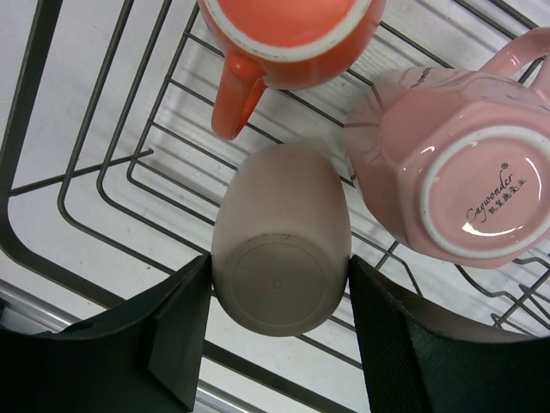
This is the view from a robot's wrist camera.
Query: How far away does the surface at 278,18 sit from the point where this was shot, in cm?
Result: approx. 10.6 centimetres
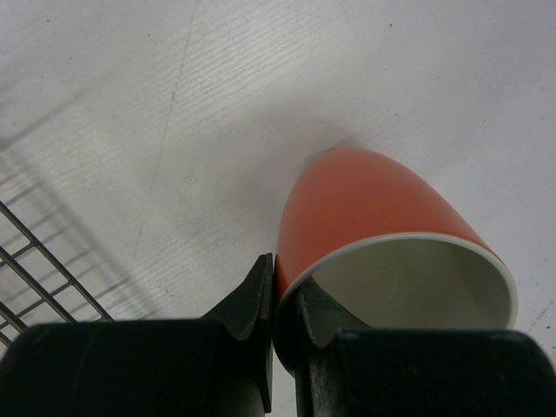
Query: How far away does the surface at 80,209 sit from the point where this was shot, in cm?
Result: approx. 20.6 centimetres
